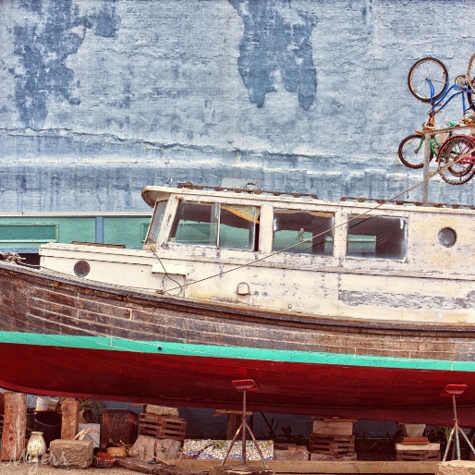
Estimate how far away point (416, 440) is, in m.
12.20
